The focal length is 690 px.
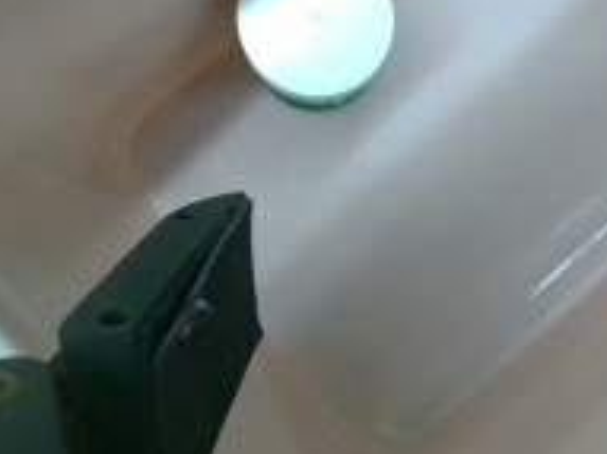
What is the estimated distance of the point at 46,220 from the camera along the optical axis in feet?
0.52

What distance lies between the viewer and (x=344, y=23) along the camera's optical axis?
0.18 meters

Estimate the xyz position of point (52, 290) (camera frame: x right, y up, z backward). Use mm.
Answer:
(-45, -11, -136)

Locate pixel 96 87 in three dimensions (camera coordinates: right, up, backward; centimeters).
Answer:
(-5.6, 3.9, -19.7)

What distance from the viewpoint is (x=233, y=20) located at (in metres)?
0.23

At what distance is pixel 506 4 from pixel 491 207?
0.233 ft

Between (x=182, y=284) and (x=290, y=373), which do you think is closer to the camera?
(x=182, y=284)

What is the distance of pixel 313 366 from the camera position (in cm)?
23.7

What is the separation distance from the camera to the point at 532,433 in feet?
0.65

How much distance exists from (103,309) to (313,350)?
0.17 metres

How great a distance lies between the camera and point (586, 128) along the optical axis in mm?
229

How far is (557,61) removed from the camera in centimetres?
22.8

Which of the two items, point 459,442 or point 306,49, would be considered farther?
point 459,442

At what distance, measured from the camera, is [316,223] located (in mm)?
234

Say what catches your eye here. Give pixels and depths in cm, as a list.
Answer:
- white cap (316, 26): 17.6 cm

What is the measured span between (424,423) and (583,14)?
6.05 inches

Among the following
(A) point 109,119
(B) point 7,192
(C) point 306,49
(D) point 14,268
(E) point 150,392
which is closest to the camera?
(E) point 150,392
